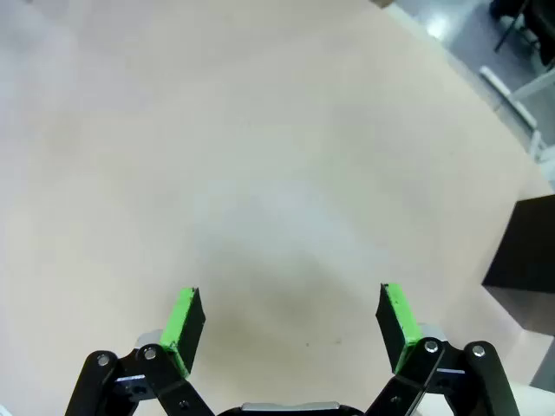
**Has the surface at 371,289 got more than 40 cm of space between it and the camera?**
No.

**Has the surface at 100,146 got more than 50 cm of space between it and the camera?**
No.

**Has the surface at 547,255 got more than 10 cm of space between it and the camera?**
Yes.

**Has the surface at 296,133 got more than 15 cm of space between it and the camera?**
Yes.

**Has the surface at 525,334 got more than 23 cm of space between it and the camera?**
Yes.

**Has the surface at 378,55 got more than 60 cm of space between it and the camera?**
No.

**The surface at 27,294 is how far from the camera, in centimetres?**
Roughly 21.6 cm.

